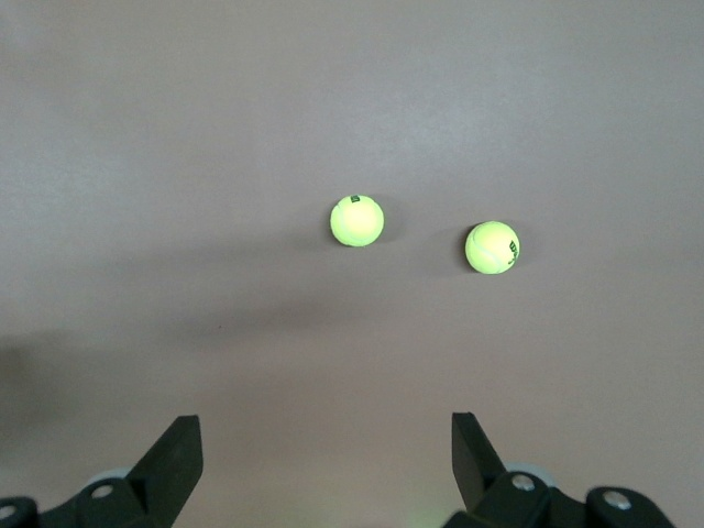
Teleop check — nudging the hand 80 cm forward, would it still be short of the tennis ball located at (358, 215)?
Options: No | Yes
-> No
left or right of the jaws: the tennis ball located at (358, 215)
Options: left | right
-> right
how far up or down should you move the gripper, in its own frame, to line up on the tennis ball located at (358, 215)?
Options: 8.0 cm up | 8.0 cm down
-> 8.0 cm up
